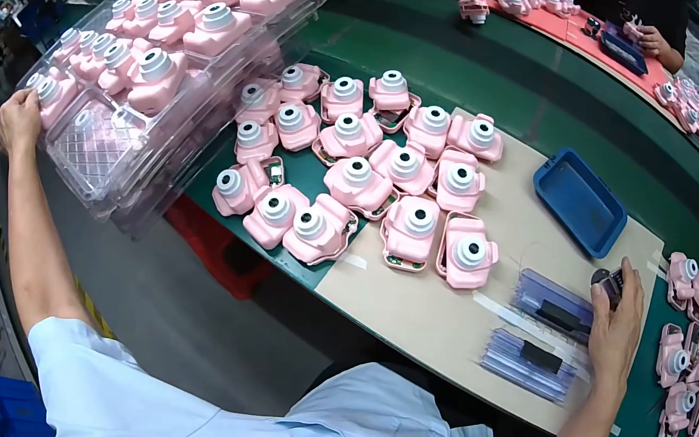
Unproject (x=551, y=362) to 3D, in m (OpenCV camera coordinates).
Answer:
(0.235, 0.168, 0.300)

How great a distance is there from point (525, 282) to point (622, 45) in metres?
0.831

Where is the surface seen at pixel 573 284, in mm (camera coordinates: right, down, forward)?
(300, 88, 356)

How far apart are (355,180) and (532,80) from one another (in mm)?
430

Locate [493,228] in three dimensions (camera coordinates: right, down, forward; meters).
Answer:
(0.190, 0.013, 0.401)

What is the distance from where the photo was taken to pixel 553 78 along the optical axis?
52.2 centimetres

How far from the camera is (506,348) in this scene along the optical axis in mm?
322

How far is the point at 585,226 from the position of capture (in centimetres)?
37.7

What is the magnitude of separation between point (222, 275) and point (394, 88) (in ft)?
2.606

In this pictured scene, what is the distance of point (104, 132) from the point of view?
11.31 inches

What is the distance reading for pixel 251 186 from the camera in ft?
1.326

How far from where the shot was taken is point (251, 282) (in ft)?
3.455

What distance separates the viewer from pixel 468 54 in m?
0.542

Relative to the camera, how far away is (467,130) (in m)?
0.425

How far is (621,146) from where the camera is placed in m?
0.463
